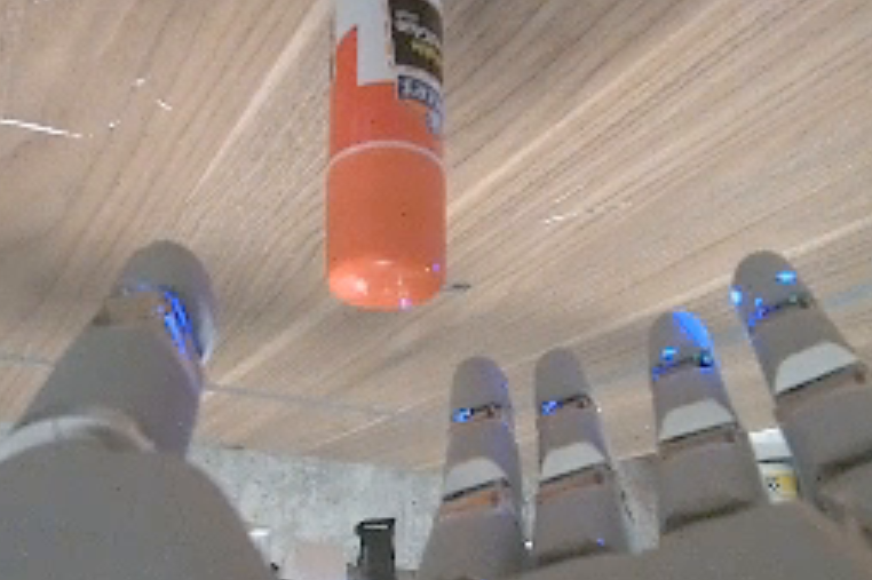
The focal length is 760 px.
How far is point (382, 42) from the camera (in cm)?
17.1
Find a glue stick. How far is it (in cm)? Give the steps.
Position in the image: (382, 104)
Opposite edges: (334, 75), (441, 75)
Span in pixels = 441 - 334 = 107 px
True span ≈ 2.4 cm
Depth = focal length × true span / span in pixels = 760 × 2.4 / 107 = 17.0 cm
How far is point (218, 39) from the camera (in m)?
0.251
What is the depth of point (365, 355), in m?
0.551
